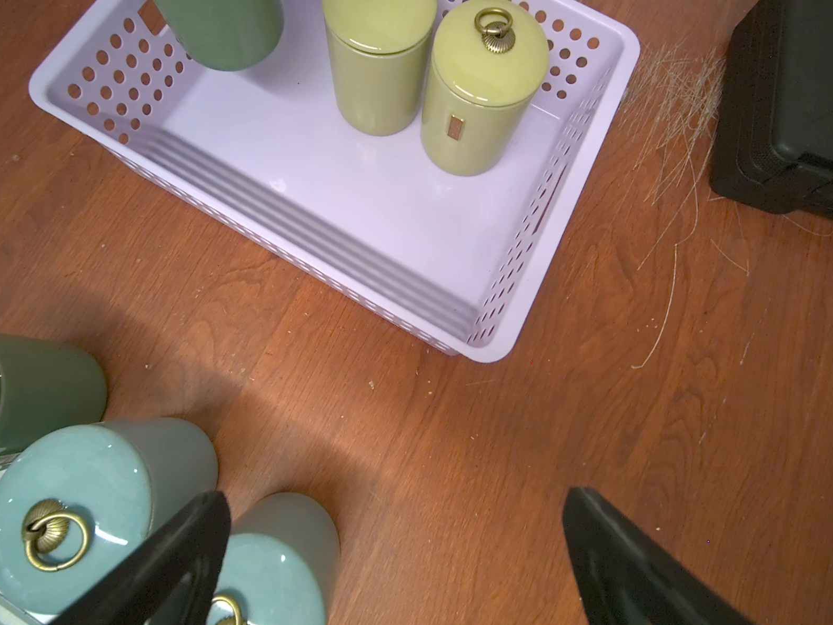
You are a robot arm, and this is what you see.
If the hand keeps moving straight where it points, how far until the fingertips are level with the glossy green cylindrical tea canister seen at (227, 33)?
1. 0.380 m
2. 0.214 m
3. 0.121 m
2
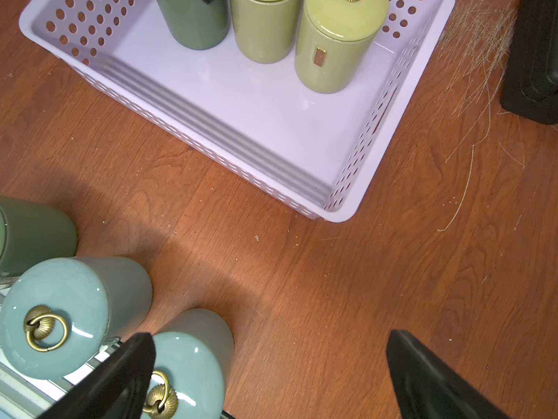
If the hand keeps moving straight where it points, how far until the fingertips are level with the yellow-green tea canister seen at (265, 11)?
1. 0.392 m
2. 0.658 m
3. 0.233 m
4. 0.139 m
3
